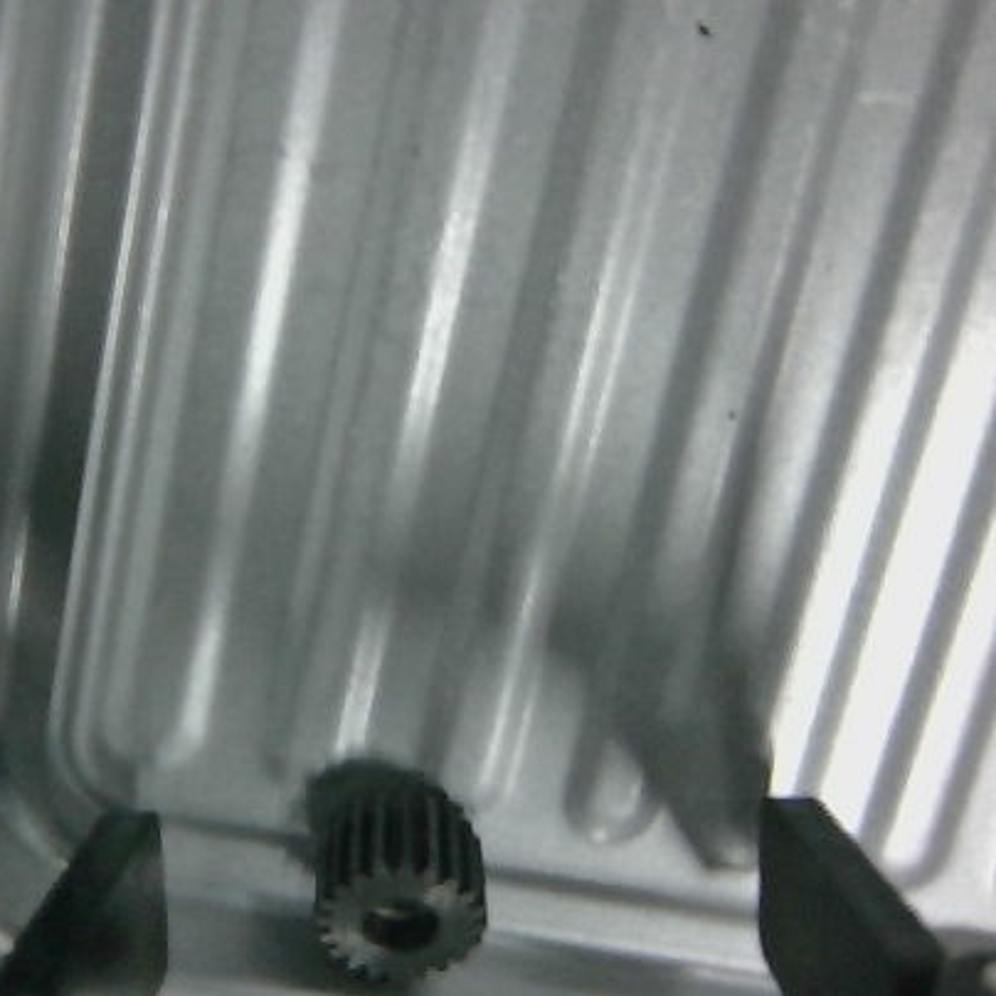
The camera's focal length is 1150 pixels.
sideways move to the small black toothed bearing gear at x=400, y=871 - Left: 8 millimetres.
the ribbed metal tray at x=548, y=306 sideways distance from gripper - Right: 10 millimetres.
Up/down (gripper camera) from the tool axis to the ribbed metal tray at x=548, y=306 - Up.
